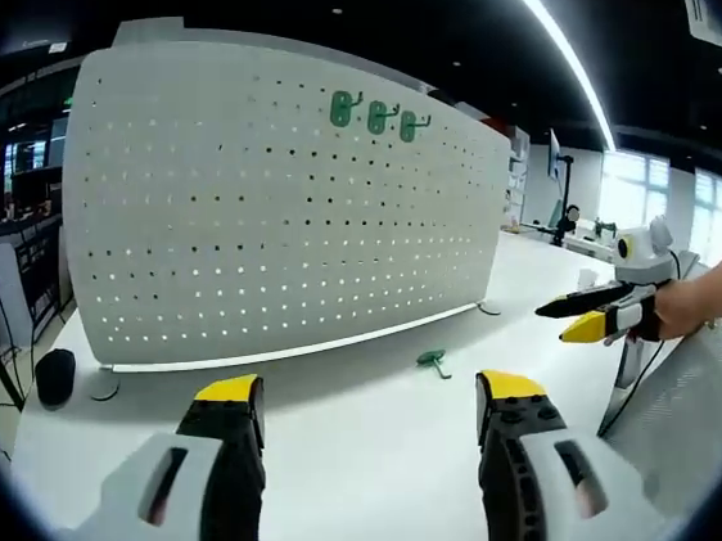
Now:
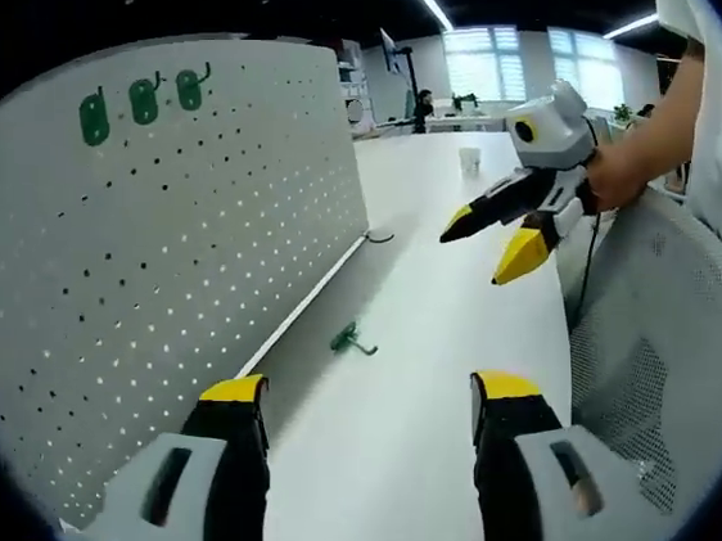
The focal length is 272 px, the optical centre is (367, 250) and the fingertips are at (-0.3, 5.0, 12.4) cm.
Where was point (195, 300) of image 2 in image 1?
[327, 270]
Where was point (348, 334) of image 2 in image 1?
[435, 357]
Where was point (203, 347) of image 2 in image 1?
[309, 306]
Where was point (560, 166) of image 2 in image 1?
[639, 282]
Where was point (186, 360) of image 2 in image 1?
[290, 306]
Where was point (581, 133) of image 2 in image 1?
[662, 260]
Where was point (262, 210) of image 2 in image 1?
[409, 238]
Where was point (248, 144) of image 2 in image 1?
[431, 186]
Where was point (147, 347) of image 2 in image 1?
[271, 277]
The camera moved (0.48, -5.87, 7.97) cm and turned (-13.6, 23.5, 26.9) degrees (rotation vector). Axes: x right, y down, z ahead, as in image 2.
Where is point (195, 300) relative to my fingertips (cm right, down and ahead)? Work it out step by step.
Same point in image 1: (327, 270)
Lens distortion: too large to triangulate
Depth ≈ 22.7 cm
Right of the camera ≈ -16.9 cm
Down from the camera ≈ 4.9 cm
From the fingertips = (right, down, depth) - fingertips = (-16.9, 4.9, 22.7) - (-0.3, 5.0, 12.4) = (-16.6, -0.1, 10.3) cm
Is that point where the fingertips would close? no
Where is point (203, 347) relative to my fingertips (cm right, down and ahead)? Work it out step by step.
Same point in image 1: (309, 306)
Lens distortion: too large to triangulate
Depth ≈ 23.4 cm
Right of the camera ≈ -17.1 cm
Down from the camera ≈ 10.1 cm
From the fingertips = (right, down, depth) - fingertips = (-17.1, 10.1, 23.4) - (-0.3, 5.0, 12.4) = (-16.8, 5.1, 11.0) cm
Is that point where the fingertips would close? no
